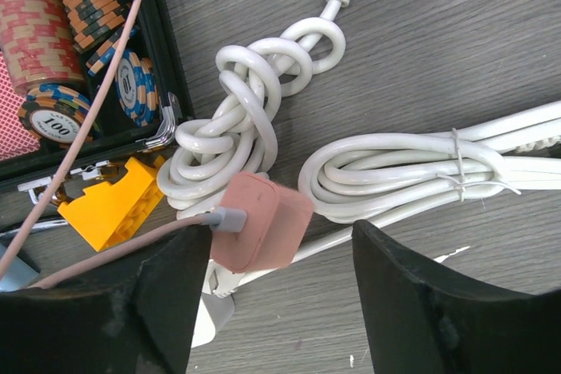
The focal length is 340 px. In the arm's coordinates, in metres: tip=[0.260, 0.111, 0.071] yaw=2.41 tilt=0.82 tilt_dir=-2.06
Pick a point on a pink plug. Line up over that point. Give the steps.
Pink plug: at (259, 248)
Where the gripper would land: (280, 226)
Gap right in the image ≈ -0.005 m
Gap up in the image ≈ -0.008 m
Image right, in the arm's axes = (cos(yaw), sin(yaw)) = (cos(2.41), sin(2.41)) = (-0.744, 0.668)
Image up, in the arm's axes = (-sin(yaw), cos(yaw)) = (-0.668, -0.744)
Move = gap right * image right + gap up * image up = -0.005 * (-0.744, 0.668) + (-0.008) * (-0.668, -0.744) = (0.009, 0.003) m
Goal = tip + move = (0.260, 0.111) + (0.009, 0.003) = (0.269, 0.114) m
Length of the move = sqrt(0.009^2 + 0.003^2) = 0.009 m
Already lined up (within 0.02 m)? 0.009 < 0.02, so yes
